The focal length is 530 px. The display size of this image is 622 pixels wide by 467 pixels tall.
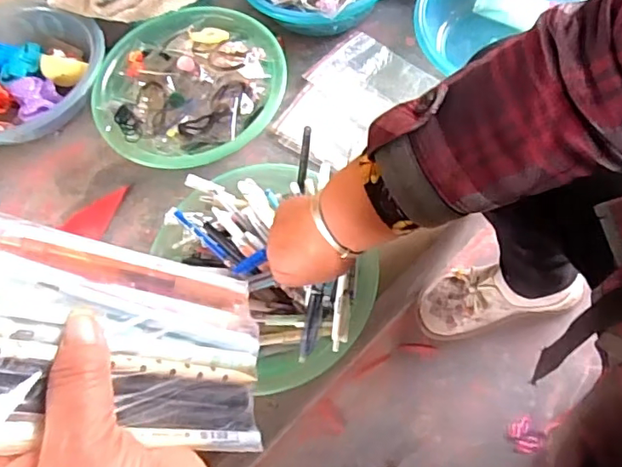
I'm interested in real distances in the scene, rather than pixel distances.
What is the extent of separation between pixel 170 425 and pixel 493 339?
22.57 inches

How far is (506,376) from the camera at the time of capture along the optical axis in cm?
73.4

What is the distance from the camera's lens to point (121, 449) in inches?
8.99

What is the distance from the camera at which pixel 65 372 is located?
235 millimetres

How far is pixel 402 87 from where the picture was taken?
0.709 meters

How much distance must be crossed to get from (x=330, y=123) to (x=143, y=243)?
27.3cm

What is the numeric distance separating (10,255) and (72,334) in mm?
44

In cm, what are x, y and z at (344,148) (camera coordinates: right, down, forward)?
(4.5, -11.2, 67.4)

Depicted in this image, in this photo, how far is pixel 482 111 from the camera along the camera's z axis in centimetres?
32.9

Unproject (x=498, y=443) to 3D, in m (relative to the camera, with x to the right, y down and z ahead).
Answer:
(0.247, 0.269, 0.710)

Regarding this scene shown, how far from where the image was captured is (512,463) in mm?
699

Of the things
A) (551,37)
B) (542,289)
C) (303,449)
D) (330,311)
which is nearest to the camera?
(551,37)

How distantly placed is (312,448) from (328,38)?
56.3 cm

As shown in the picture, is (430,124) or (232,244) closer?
(430,124)

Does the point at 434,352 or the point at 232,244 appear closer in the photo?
the point at 232,244

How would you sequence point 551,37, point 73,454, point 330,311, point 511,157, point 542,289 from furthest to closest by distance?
point 542,289, point 330,311, point 511,157, point 551,37, point 73,454

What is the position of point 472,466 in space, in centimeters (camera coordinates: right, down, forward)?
(21.1, 29.5, 70.9)

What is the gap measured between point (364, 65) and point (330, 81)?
59mm

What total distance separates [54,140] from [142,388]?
1.911ft

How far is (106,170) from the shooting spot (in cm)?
71.6

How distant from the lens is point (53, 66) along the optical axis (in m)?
0.719

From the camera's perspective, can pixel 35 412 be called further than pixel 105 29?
No

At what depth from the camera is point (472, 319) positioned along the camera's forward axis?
2.354ft
